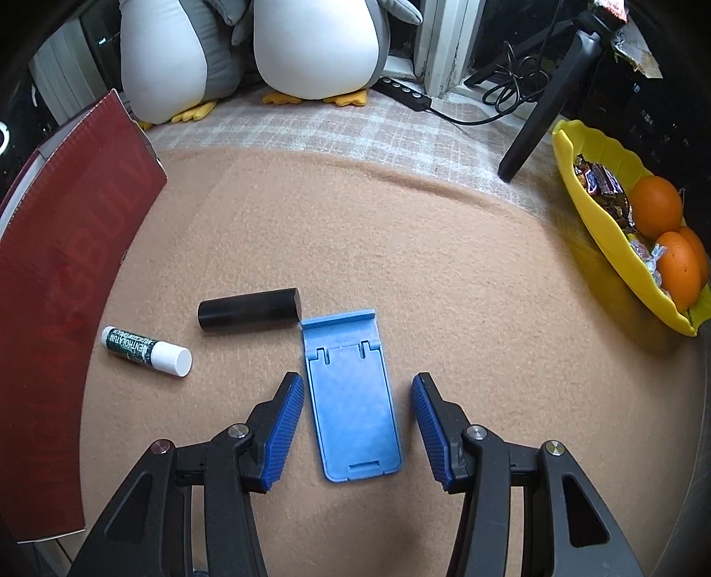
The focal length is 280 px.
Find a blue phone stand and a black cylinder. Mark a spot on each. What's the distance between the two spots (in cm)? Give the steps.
Blue phone stand: at (353, 394), depth ≈ 12.0 cm
Black cylinder: at (249, 309), depth ≈ 12.1 cm
Gap in the image plane ≈ 6.2 cm
Depth gap = 12.1 - 12.0 = 0.1 cm
Straight-line distance = √(gap in the image plane² + depth gap²) = √(6.2² + 0.1²) = 6.2 cm
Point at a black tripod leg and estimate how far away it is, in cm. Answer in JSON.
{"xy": [541, 106], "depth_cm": 12.3}
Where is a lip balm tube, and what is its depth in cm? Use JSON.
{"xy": [147, 350], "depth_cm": 11.2}
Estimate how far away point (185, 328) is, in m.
0.132
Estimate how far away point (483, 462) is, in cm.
6.2
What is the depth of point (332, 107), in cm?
20.6
